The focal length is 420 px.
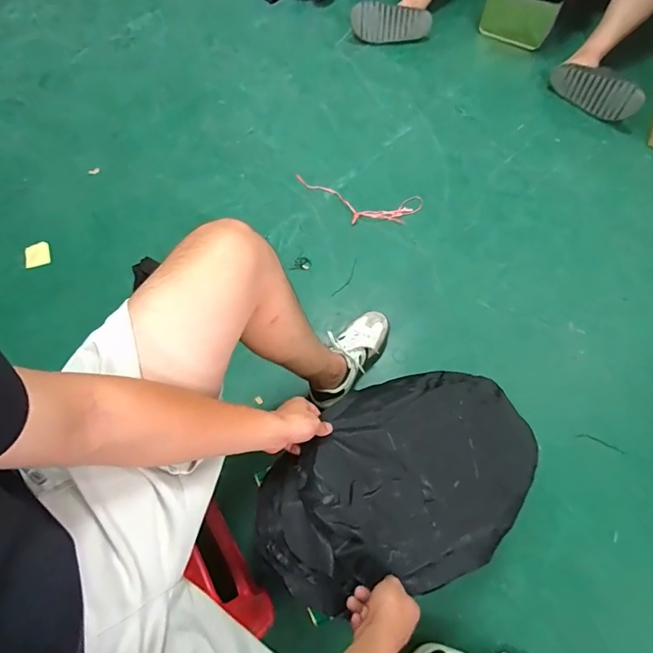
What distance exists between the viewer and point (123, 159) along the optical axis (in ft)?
4.166

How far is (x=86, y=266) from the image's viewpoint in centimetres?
115.4

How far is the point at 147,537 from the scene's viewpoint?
1.469ft

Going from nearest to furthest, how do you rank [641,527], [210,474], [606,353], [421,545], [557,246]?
[210,474], [421,545], [641,527], [606,353], [557,246]

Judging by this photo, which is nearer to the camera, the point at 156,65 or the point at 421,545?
the point at 421,545

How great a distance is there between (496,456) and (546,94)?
132.9 cm

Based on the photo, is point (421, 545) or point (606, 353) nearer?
point (421, 545)

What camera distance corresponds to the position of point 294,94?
1405mm

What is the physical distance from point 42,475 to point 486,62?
171.8cm

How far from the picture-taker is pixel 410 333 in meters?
1.051

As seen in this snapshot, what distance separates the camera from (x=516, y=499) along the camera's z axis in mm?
639

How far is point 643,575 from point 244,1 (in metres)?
2.083

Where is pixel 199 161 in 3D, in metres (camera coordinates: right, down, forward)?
(-0.385, -0.498, 1.284)

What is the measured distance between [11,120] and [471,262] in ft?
4.865

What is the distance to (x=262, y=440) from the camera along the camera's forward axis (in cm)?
56.5

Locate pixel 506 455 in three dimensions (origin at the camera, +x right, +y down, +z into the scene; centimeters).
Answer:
(28.0, 20.0, 66.1)

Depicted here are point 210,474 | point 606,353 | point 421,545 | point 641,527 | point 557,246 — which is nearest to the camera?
point 210,474

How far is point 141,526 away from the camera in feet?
1.471

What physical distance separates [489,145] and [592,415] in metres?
0.841

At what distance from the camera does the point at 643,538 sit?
859 mm

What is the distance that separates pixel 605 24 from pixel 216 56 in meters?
1.252

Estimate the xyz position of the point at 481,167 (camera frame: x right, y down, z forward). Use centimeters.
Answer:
(46.4, -47.7, 127.5)

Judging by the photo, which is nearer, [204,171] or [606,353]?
[606,353]
